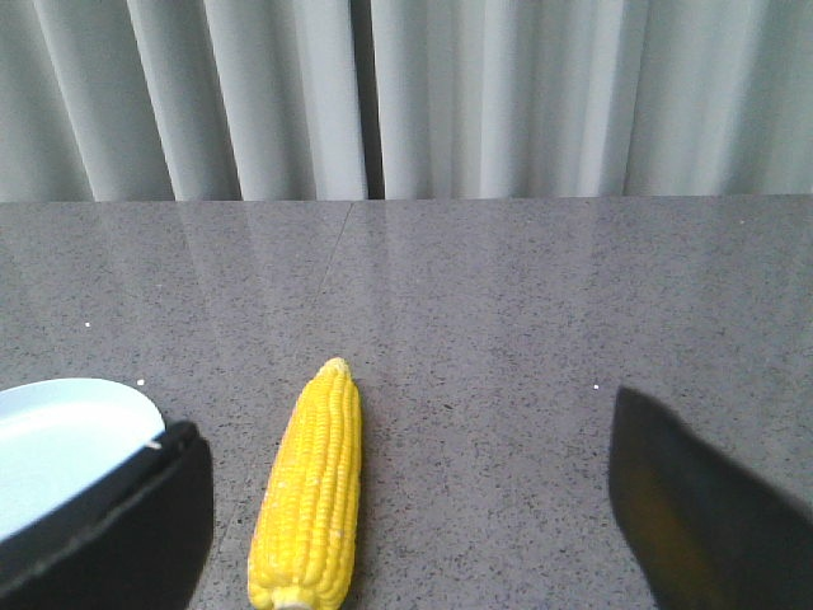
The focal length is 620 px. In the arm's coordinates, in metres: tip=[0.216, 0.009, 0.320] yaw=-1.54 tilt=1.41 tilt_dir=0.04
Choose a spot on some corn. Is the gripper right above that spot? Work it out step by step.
Corn: at (308, 489)
Going straight down, the gripper lands: below the image
Offset right in the image ≈ -0.066 m
Offset up in the image ≈ 0.143 m
Image right, in the arm's axes = (cos(yaw), sin(yaw)) = (cos(-1.54), sin(-1.54)) = (0.031, -1.000)
Image up, in the arm's axes = (-sin(yaw), cos(yaw)) = (1.000, 0.031)
Move = offset right × image right + offset up × image up = -0.066 × (0.031, -1.000) + 0.143 × (1.000, 0.031) = (0.141, 0.070) m
Target = tip + move = (0.216, 0.009) + (0.141, 0.070) = (0.357, 0.079) m
Distance to move = √(0.141² + 0.070²) = 0.157 m
Lined up (within 0.02 m)? 0.157 ≥ 0.02, so no
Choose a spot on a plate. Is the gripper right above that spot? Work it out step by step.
Plate: at (56, 444)
Going straight down, the gripper lands: below the image
Offset right in the image ≈ -0.250 m
Offset up in the image ≈ 0.226 m
Image right, in the arm's axes = (cos(yaw), sin(yaw)) = (cos(-1.54), sin(-1.54)) = (0.031, -1.000)
Image up, in the arm's axes = (-sin(yaw), cos(yaw)) = (1.000, 0.031)
Move = offset right × image right + offset up × image up = -0.250 × (0.031, -1.000) + 0.226 × (1.000, 0.031) = (0.218, 0.257) m
Target = tip + move = (0.216, 0.009) + (0.218, 0.257) = (0.434, 0.266) m
Distance to move = √(0.218² + 0.257²) = 0.337 m
Lined up (within 0.02 m)? 0.337 ≥ 0.02, so no
